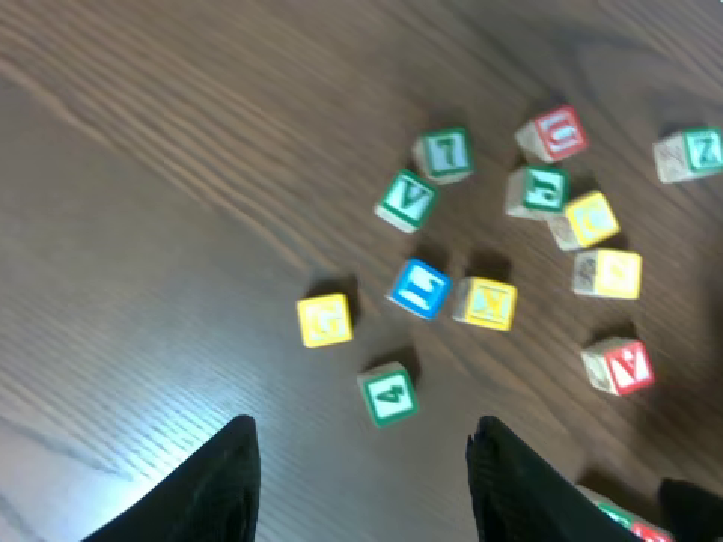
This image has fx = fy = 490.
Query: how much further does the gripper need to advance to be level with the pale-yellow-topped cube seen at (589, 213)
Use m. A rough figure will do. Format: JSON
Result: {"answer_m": 0.24}
